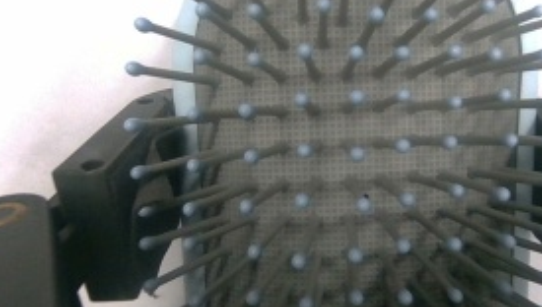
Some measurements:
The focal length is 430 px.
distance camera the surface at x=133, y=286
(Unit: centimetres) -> Approximately 8.3 centimetres.
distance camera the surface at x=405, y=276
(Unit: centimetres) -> Approximately 8.9 centimetres.
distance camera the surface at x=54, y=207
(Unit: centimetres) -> Approximately 8.0 centimetres.
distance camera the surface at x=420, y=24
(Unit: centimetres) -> Approximately 8.2 centimetres.
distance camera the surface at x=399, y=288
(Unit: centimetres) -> Approximately 8.7 centimetres.
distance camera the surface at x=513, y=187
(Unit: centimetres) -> Approximately 8.7 centimetres.
